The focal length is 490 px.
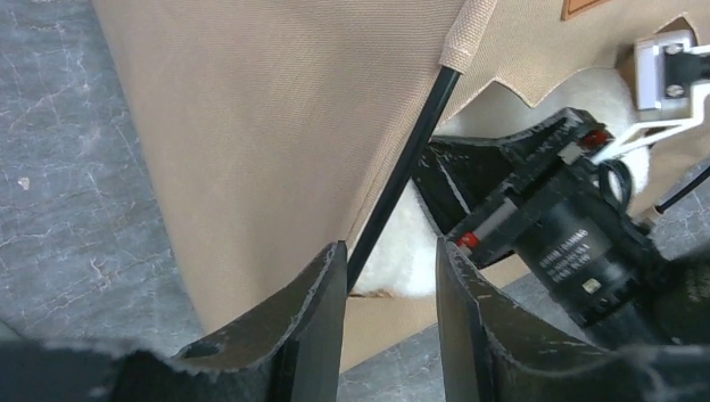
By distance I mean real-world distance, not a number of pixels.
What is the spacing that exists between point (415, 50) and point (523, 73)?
7.1cm

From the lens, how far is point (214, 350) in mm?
74

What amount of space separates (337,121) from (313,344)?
0.389ft

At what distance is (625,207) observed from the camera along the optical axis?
0.23 metres

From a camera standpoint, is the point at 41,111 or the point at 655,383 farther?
the point at 41,111

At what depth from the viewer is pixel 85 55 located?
404mm

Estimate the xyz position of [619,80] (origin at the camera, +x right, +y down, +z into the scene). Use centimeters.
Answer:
(13.1, -6.0, 23.1)

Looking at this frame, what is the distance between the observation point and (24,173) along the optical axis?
0.36 meters

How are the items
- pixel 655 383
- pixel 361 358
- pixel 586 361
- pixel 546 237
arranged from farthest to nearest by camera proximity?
pixel 361 358 > pixel 546 237 > pixel 586 361 > pixel 655 383

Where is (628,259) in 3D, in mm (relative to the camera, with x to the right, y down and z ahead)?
(129, 28, 222)

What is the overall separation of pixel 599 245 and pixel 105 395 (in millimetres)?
236

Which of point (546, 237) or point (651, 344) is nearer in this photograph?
point (651, 344)

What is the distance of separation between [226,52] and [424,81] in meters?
0.12

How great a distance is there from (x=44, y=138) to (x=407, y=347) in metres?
0.31

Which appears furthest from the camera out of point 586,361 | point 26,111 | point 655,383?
point 26,111

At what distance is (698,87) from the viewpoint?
20.3 cm

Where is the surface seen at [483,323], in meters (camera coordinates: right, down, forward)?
(0.022, 0.021, 0.084)

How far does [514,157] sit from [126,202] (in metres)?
0.28

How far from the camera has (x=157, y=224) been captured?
37.4 cm

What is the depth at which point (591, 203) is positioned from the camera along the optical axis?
0.23 meters

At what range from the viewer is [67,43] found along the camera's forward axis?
404 millimetres

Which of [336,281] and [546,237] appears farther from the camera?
[546,237]

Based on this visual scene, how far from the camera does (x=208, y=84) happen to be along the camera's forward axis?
254 mm
